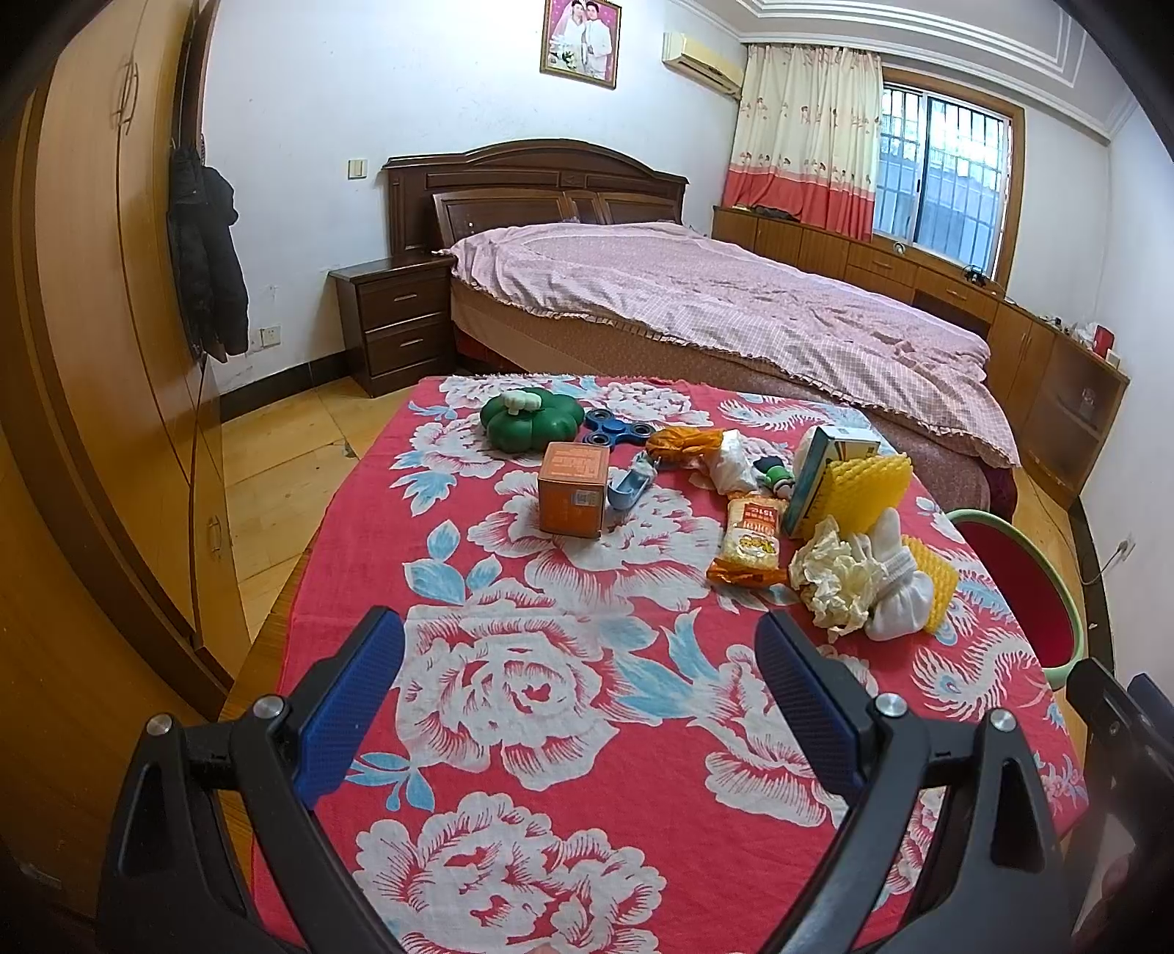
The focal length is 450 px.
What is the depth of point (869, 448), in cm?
26.6
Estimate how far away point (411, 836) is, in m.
0.145
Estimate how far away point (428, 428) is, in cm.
42.5
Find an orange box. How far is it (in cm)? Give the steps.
Pixel: (572, 478)
Endpoints: (566, 534), (577, 443)
Size in pixels = sqrt((577 - 566)^2 + (534 - 443)^2) = 92 px
Real size: about 6.5 cm
Depth = focal length * real size / size in pixels = 450 * 6.5 / 92 = 31.8 cm
